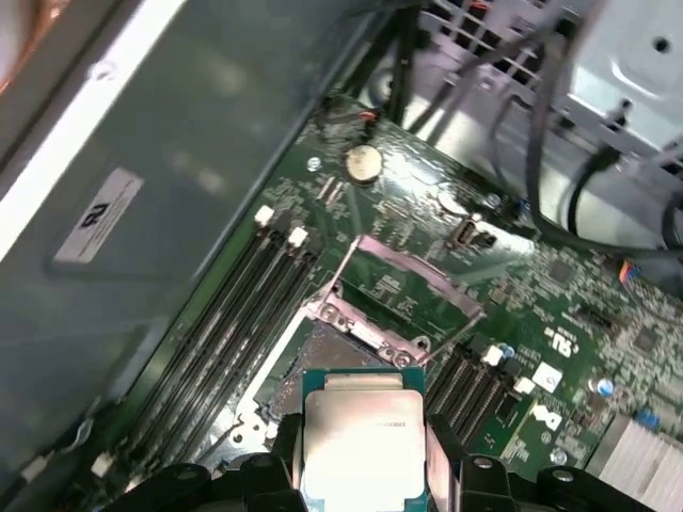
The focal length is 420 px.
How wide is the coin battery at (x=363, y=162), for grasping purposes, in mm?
Maybe 20 mm.
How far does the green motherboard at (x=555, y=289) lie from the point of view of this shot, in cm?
Roughly 23 cm from the viewpoint.
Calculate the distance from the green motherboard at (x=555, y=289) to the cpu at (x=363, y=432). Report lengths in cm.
Best guess: 14 cm.
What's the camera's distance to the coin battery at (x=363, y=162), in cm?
Depth: 23 cm.
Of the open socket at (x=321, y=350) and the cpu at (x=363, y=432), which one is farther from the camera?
The open socket, it's more distant.
